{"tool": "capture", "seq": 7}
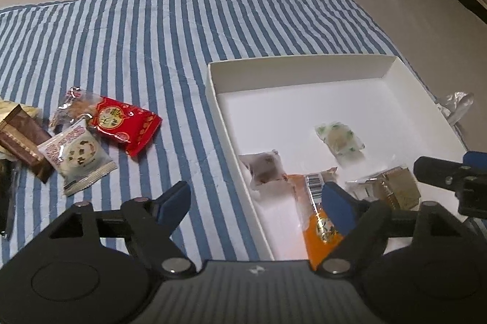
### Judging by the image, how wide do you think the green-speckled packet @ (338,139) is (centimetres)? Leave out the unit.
3.4

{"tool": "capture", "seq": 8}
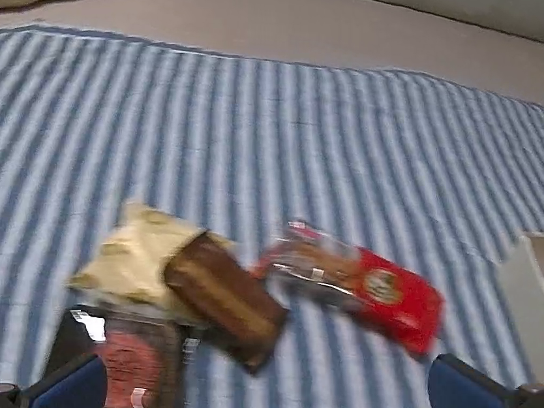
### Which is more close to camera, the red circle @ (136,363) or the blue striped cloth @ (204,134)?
red circle

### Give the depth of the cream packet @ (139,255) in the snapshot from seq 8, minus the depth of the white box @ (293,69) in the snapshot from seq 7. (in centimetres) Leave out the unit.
-5.2

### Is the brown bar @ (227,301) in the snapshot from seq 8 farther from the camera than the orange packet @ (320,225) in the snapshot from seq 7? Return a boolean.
true

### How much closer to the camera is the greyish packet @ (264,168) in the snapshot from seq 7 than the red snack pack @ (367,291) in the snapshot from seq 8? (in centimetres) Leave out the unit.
6.7

